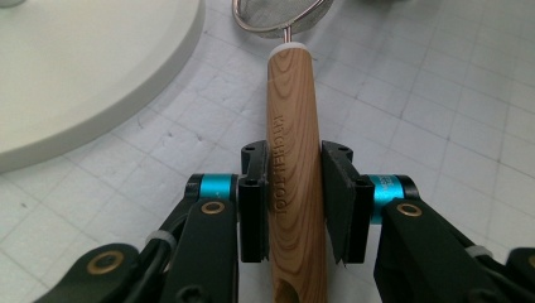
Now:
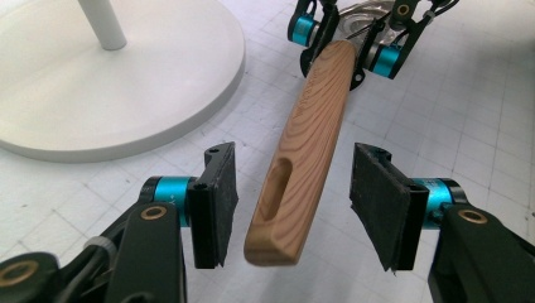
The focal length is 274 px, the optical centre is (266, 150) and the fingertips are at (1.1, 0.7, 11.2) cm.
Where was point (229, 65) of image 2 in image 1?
[177, 21]
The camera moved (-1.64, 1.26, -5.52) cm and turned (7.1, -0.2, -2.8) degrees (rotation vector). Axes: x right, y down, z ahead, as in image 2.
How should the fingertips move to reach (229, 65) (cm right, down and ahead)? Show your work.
In image 1: (177, 21)
Lens distortion: small
Corrected for the turn = (177, 21) rotated by (-7.1, 0.2, 2.8) degrees = (188, 57)
Parallax in x = 188 - 229 = -41 px
Pixels from centre = 188 - 266 = -78 px
Depth = (focal length · move right - pixels from centre · move ahead) / parallax = (274 · (-1.64) - (-78) · (-5.52)) / (-41) = (-449.36 - 430.56) / (-41) = -879.92 / (-41) = 21.5 cm
Right of the camera = (x - centre x) · depth / focal length = (229 - 266) · 21.5 / 274 = -2.9 cm
Down from the camera = (y - centre y) · depth / focal length = (65 - 150) · 21.5 / 274 = -6.7 cm
From the fingertips = (right, down, depth) - fingertips = (-2.9, -6.7, 21.5) - (1.1, 0.7, 11.2) = (-4.0, -7.4, 10.3) cm
Between the fingers? no
